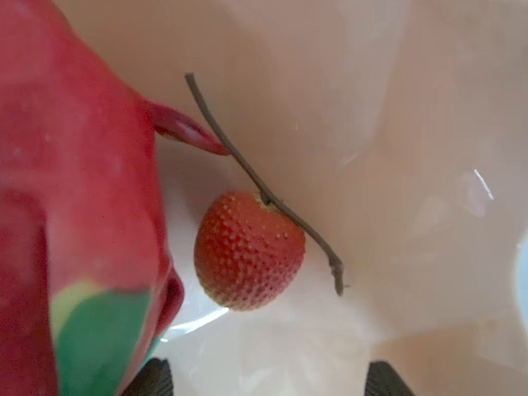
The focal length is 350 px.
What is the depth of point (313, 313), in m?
0.14
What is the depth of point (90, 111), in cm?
6.9
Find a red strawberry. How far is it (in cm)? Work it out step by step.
Position in the image: (248, 244)
Edges: (209, 296), (278, 210)
Apparent span = sqrt((278 - 209)^2 + (296 - 210)^2) = 110 px
Actual span: about 3.5 cm
Depth = focal length * actual span / apparent span = 350 * 3.5 / 110 = 11.1 cm
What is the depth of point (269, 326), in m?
0.15
